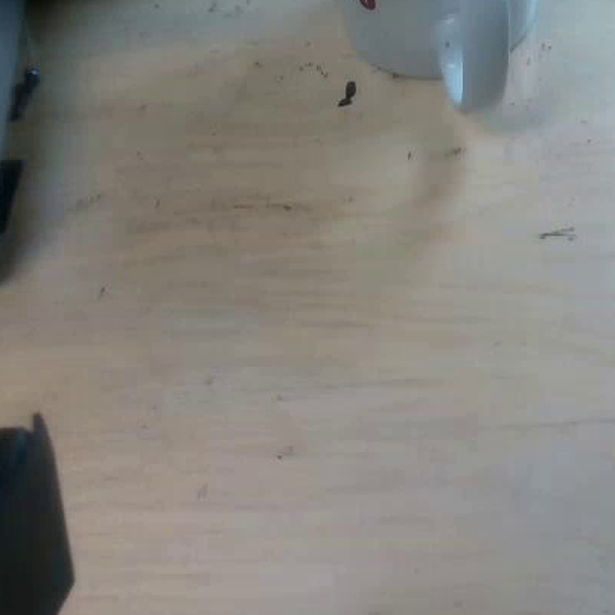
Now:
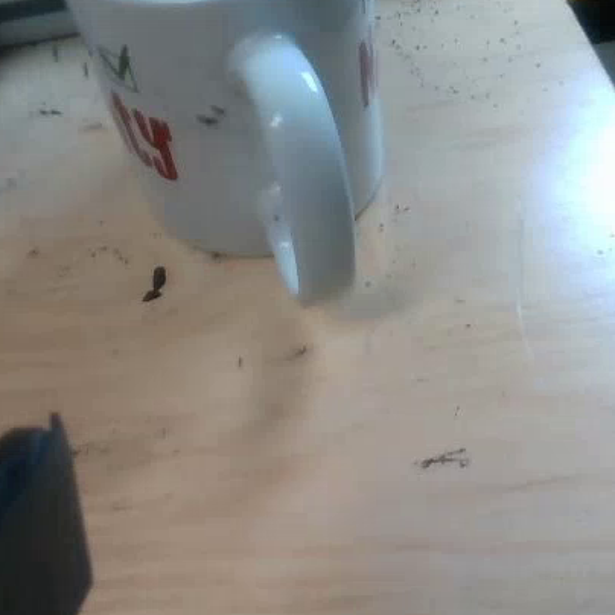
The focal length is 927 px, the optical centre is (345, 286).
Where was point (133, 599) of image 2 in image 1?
[327, 303]
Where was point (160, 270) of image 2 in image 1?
[352, 83]
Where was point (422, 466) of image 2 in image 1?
[539, 237]
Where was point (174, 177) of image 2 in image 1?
[372, 7]
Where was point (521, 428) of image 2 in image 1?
out of view
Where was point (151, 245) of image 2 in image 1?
[345, 64]
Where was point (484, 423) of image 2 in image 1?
[592, 212]
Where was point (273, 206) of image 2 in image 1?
[446, 34]
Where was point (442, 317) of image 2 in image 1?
[569, 133]
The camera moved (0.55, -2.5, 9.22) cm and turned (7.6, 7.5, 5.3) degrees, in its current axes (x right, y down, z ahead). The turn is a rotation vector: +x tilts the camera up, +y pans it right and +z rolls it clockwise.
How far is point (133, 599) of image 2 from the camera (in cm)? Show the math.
Same point in image 1: (327, 303)
Lens distortion: small
With the camera's turn undone = (327, 303) rotated by (-7.6, -7.5, -5.3) degrees = (211, 435)
Shift in y = 435 - 599 = -164 px
Pixels from centre = 435 - 286 = 149 px
Depth = (focal length × move down - pixels from centre × move ahead) / shift = (927 × (-2.5) - 149 × 9.22) / (-164) = (-2317.5 - 1373.78) / (-164) = -3691.28 / (-164) = 22.5 cm
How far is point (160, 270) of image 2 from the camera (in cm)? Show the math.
Same point in image 1: (352, 83)
Lens distortion: small
With the camera's turn undone = (352, 83) rotated by (-7.6, -7.5, -5.3) degrees = (218, 214)
Shift in x = 218 - 160 = 58 px
Pixels from centre = 218 - 345 = -127 px
Depth = (focal length × move right - pixels from centre × move ahead) / shift = (927 × 0.55 - (-127) × 9.22) / 58 = (509.85 - (-1170.94)) / 58 = 1680.79 / 58 = 29.0 cm
